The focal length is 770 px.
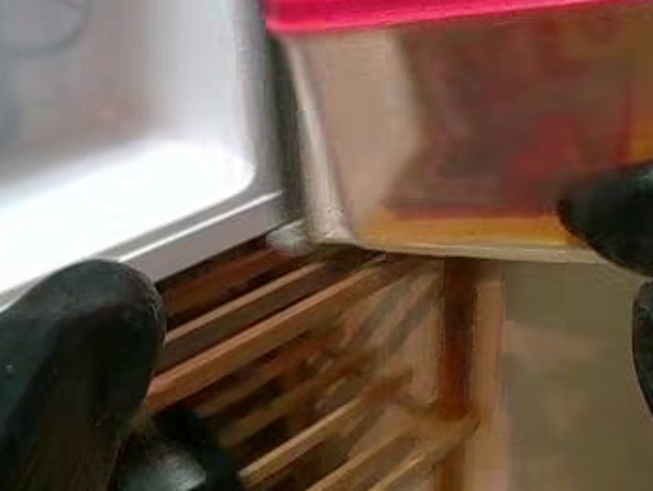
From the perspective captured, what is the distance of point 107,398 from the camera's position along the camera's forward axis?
8.7cm

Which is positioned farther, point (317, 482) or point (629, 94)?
point (317, 482)

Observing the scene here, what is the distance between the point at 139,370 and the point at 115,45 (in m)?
0.45

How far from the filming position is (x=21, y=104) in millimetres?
517

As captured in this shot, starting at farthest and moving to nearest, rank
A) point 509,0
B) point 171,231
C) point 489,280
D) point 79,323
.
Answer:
point 489,280, point 171,231, point 509,0, point 79,323

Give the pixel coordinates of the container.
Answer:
[521, 64]

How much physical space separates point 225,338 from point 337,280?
0.07m

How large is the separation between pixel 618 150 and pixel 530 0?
33 mm

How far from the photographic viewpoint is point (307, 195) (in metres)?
0.41

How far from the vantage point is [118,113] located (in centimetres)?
52.2

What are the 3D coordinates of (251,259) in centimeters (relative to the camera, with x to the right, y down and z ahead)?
(-4.2, 0.8, 43.9)

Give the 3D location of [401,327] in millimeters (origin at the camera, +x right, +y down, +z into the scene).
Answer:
(58, 63, 590)

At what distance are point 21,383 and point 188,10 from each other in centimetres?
38.7

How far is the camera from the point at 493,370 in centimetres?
56.3

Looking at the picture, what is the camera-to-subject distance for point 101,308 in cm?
8.3

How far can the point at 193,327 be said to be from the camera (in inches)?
15.15

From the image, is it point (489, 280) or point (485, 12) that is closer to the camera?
point (485, 12)

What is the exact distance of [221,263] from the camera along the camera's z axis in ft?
1.43
